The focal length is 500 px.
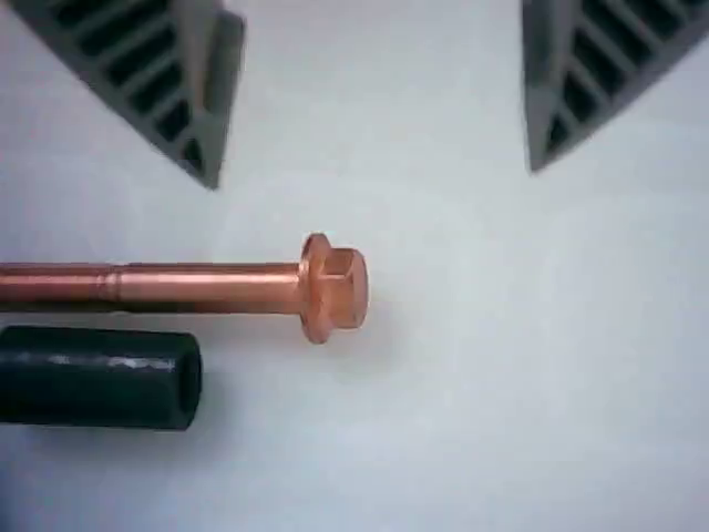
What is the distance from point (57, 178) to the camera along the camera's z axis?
212 mm

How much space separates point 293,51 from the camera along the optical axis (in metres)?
0.198

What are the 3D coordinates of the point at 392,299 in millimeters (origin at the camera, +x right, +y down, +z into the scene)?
(18, 16, 230)

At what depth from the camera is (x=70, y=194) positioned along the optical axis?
0.701 ft

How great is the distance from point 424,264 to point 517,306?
0.158 feet

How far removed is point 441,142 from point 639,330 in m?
0.127

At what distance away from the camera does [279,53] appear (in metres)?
0.198

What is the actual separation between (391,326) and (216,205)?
0.095 m

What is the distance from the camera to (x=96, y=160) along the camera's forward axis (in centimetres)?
21.0

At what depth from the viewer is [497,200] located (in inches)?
8.67

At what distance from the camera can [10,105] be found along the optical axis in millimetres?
201

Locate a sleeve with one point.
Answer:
(101, 378)

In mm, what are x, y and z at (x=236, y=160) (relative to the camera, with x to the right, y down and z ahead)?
(-50, -44, 211)

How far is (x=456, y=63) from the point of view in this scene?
7.92 inches

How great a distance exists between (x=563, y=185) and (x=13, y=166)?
234mm

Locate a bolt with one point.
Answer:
(223, 286)
